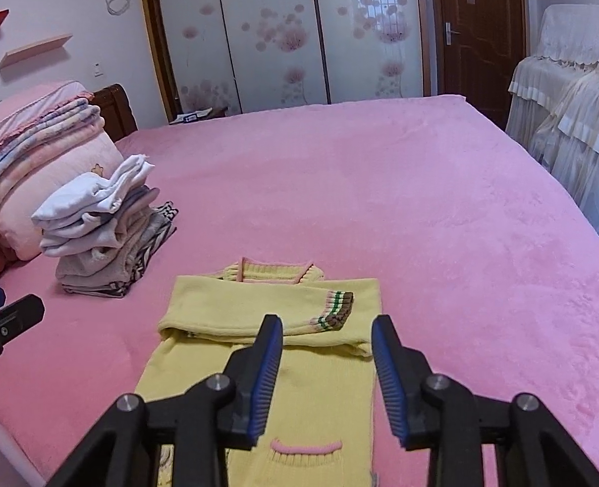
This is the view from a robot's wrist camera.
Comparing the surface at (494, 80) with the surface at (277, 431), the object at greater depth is the surface at (494, 80).
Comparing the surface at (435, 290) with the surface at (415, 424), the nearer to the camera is the surface at (415, 424).
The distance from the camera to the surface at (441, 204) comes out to 557mm.
